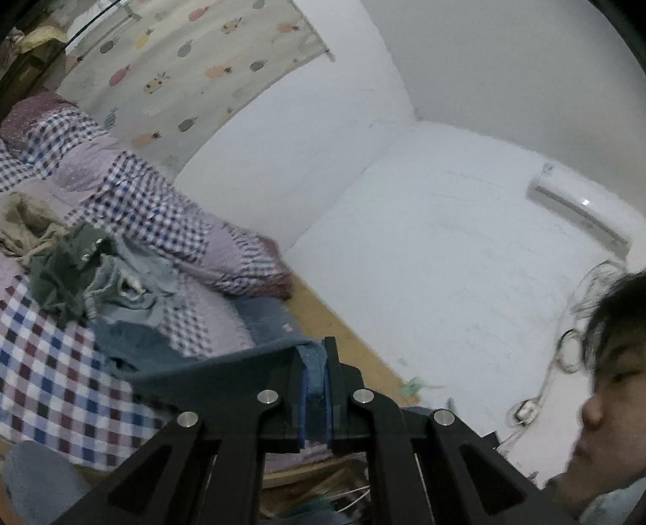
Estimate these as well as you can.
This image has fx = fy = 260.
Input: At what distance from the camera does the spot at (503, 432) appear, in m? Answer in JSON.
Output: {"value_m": 0.773}
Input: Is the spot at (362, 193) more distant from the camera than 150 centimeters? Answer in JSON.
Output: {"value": true}
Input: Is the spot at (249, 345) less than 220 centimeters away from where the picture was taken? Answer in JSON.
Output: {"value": true}
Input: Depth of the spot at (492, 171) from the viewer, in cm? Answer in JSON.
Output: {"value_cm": 152.1}
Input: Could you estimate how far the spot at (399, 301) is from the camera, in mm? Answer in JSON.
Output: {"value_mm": 1434}
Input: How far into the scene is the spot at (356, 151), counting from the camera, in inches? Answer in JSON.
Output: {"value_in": 81.5}
